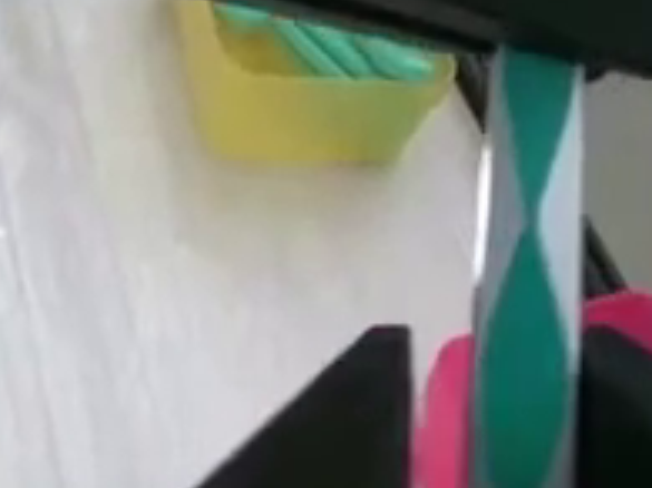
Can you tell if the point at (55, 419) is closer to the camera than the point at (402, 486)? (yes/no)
no
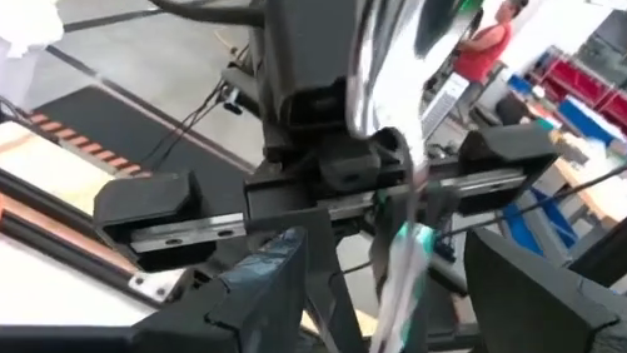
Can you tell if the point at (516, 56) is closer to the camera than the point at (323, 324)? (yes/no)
no
